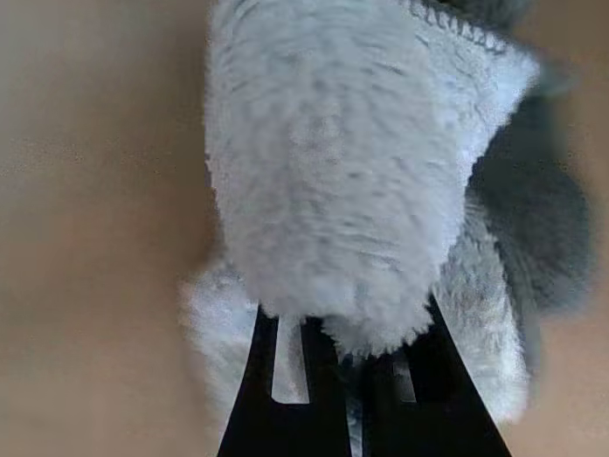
Need to know the nearer one: the spot at pixel (57, 175) or the spot at pixel (584, 72). Answer in JSON.
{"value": "spot at pixel (57, 175)"}
In terms of distance to the camera, which is greater: the spot at pixel (83, 292) or the spot at pixel (563, 347)? Answer in JSON.
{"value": "spot at pixel (563, 347)"}
What is the depth value of the spot at pixel (96, 342), in inches? Answer in JSON.
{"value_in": 6.7}
Where along the depth axis is the spot at pixel (573, 16), counting from the camera, in inches? Answer in JSON.
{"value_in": 7.5}
How far away does the spot at pixel (153, 363) sit from the point where this was shot, in inches? Answer in JSON.
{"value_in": 6.8}
